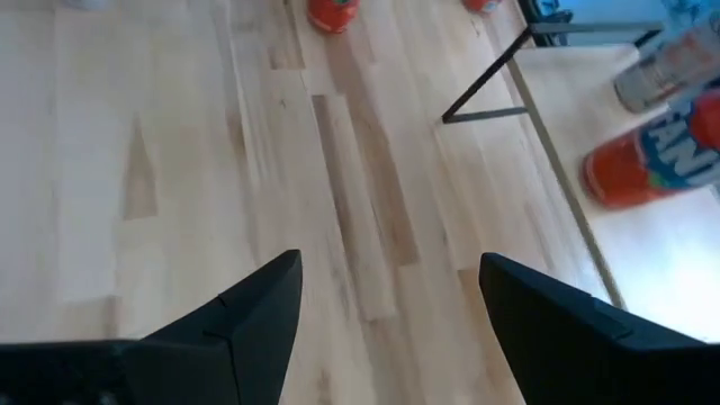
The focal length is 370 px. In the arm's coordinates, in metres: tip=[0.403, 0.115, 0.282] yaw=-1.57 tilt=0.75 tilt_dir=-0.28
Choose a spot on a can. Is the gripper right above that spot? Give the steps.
Can: pixel (658, 162)
Going straight down, the gripper lands at: (305, 316)
Error right in the image: about 0.240 m
Error up in the image: about 0.106 m
Image right, in the arm's axes = (cos(yaw), sin(yaw)) = (cos(-1.57), sin(-1.57)) = (0.001, -1.000)
Image up, in the arm's axes = (-sin(yaw), cos(yaw)) = (1.000, 0.001)
Move = error right * image right + error up * image up = 0.240 * (0.001, -1.000) + 0.106 * (1.000, 0.001) = (0.106, -0.240) m
Target = tip + move = (0.403, 0.115) + (0.106, -0.240) = (0.509, -0.125) m
Length of the move = sqrt(0.106^2 + (-0.240)^2) = 0.262 m
Lined up (within 0.02 m)? 0.262 >= 0.02, so no
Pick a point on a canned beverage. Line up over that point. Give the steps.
Canned beverage: pixel (681, 66)
Going straight down, the gripper lands at: (305, 316)
Error right in the image: about 0.320 m
Error up in the image: about 0.222 m
Image right, in the arm's axes = (cos(yaw), sin(yaw)) = (cos(-1.57), sin(-1.57)) = (0.001, -1.000)
Image up, in the arm's axes = (-sin(yaw), cos(yaw)) = (1.000, 0.001)
Move = error right * image right + error up * image up = 0.320 * (0.001, -1.000) + 0.222 * (1.000, 0.001) = (0.222, -0.320) m
Target = tip + move = (0.403, 0.115) + (0.222, -0.320) = (0.625, -0.205) m
Length of the move = sqrt(0.222^2 + (-0.320)^2) = 0.389 m
Lined up to begin with (within 0.02 m)? 0.389 >= 0.02, so no
